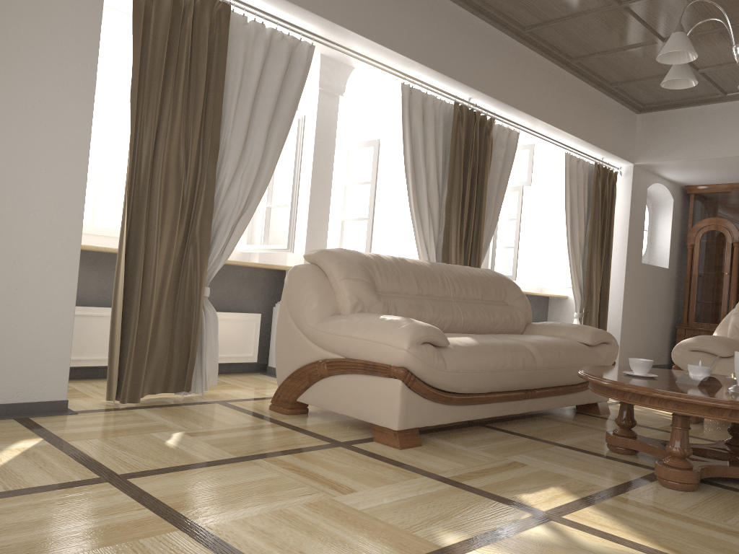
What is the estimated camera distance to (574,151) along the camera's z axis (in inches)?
254

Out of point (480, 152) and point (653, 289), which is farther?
point (653, 289)

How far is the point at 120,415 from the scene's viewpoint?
297cm

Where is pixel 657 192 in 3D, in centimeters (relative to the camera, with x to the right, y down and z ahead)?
(353, -104, 784)

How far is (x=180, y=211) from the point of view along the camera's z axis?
11.2ft

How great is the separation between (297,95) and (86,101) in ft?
4.53

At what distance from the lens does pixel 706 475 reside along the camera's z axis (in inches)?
102

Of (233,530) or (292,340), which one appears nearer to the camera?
(233,530)

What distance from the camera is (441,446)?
2.89 meters

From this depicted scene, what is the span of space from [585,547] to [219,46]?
3.02 meters

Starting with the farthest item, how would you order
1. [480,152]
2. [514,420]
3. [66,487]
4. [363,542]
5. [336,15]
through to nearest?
1. [480,152]
2. [336,15]
3. [514,420]
4. [66,487]
5. [363,542]

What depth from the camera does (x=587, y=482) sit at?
2.50 m

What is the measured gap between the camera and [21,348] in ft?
9.14

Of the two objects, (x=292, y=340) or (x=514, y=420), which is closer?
(x=292, y=340)

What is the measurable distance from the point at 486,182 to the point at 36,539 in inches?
171

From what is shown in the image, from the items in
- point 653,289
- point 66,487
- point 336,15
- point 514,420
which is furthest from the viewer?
point 653,289

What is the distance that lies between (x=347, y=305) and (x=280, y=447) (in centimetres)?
88

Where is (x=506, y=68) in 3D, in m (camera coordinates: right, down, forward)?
(1.13, -1.71, 5.27)

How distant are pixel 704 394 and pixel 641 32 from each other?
3708mm

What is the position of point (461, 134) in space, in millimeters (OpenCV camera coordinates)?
(720, -1116, 5011)

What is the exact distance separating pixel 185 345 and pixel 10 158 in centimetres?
128

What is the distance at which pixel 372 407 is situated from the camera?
2.88 m

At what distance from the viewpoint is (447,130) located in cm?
505
